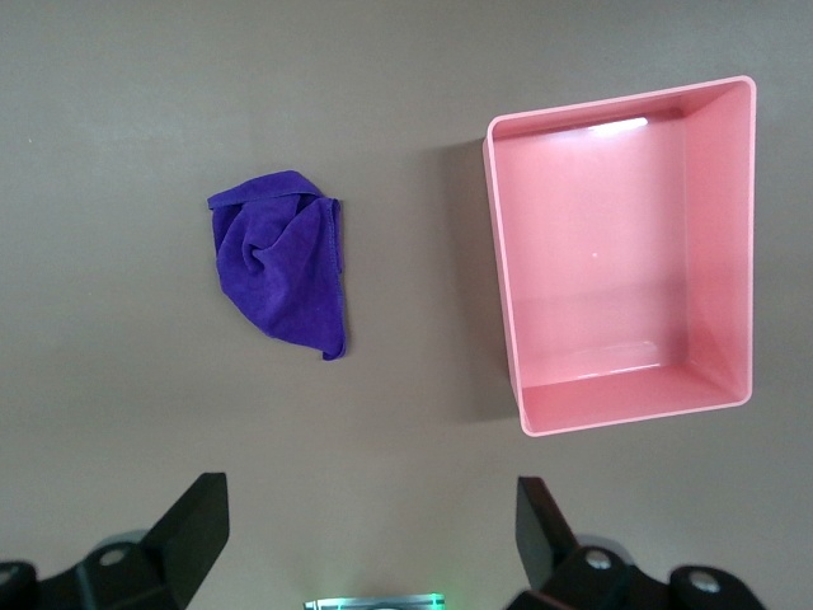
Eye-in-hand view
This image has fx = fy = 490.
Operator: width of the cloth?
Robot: 13.8 cm
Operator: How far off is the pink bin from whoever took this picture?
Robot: 55.3 cm
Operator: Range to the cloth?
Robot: 51.7 cm
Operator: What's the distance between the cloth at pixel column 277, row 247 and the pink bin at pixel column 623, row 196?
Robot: 38.7 cm
